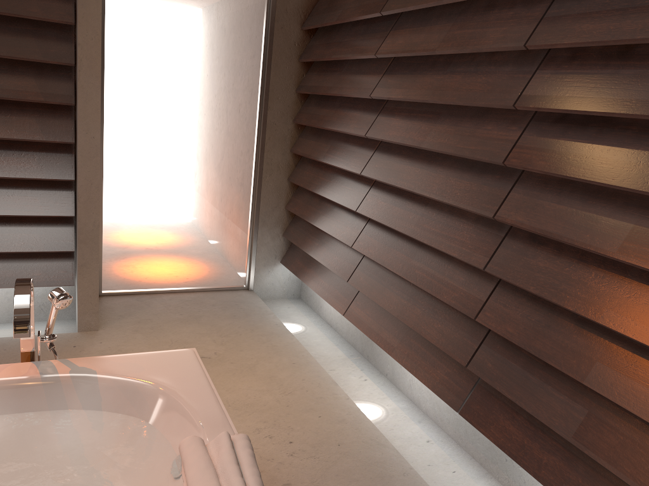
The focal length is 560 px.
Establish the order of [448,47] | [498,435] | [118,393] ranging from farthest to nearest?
[448,47] > [498,435] > [118,393]

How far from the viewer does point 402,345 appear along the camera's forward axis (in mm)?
2530

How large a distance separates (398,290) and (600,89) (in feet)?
4.17

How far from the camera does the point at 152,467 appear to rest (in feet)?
4.29

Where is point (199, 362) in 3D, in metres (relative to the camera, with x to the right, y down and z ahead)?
(-0.37, 0.35, 1.65)

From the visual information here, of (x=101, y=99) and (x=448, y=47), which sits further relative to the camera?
(x=101, y=99)

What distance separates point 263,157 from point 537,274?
7.20 ft

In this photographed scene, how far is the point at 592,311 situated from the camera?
1.59 m

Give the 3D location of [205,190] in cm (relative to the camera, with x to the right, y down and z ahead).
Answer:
(-75, -33, 353)

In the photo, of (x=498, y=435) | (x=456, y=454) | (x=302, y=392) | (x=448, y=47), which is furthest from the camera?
(x=302, y=392)

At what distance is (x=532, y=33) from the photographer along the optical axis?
1816 mm

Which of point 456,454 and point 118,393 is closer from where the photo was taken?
point 118,393

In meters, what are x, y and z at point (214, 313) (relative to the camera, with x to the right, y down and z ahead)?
(-0.66, 0.42, 3.35)

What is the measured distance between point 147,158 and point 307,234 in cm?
106

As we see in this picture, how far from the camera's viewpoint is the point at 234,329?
316 centimetres

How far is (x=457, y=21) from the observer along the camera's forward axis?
2.22 meters

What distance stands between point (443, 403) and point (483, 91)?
4.42 feet

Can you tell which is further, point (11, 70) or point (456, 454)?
point (11, 70)

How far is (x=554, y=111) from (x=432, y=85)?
0.69 m

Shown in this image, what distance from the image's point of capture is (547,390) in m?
1.79

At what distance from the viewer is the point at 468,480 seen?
2.17m

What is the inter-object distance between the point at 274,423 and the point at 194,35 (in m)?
2.25

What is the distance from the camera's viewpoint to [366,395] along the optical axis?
2.73m
